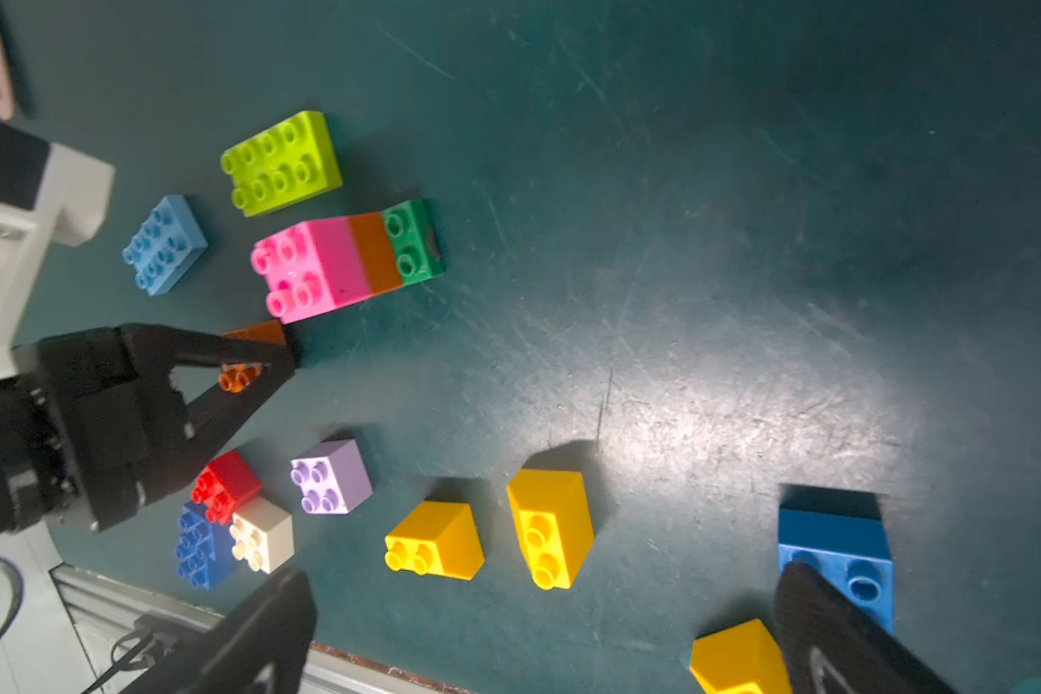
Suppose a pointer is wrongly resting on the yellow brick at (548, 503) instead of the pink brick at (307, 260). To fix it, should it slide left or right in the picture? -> Left
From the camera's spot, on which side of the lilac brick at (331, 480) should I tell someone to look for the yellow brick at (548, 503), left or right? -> Right
